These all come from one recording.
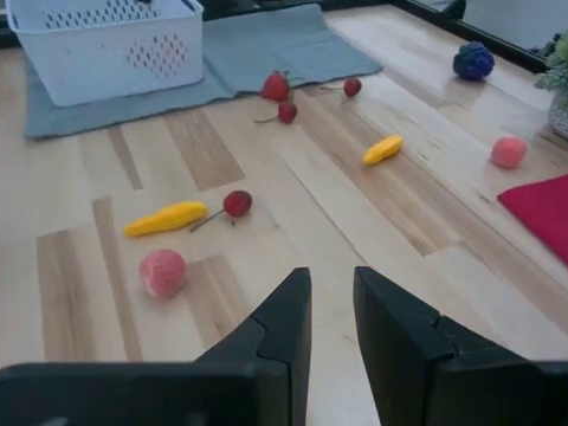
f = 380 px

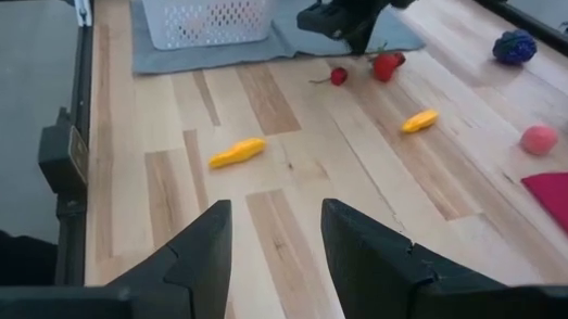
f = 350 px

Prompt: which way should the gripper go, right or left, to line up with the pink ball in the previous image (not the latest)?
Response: Left.

